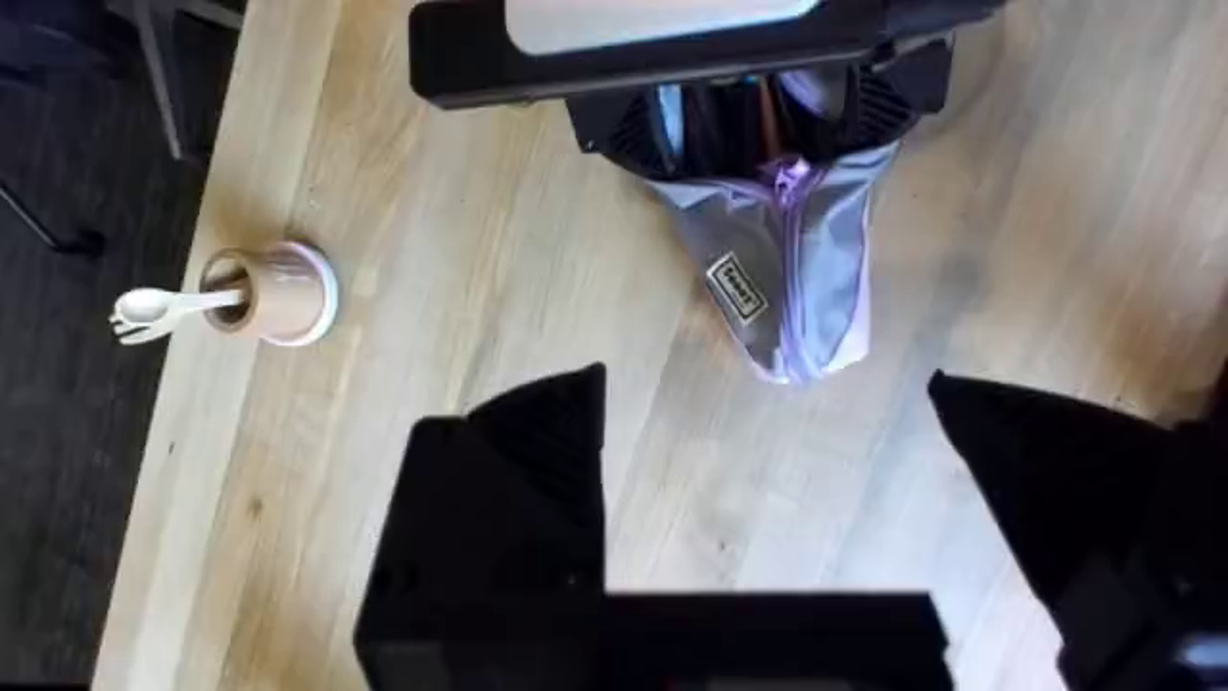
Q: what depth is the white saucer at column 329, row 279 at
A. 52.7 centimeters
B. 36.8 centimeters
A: A.
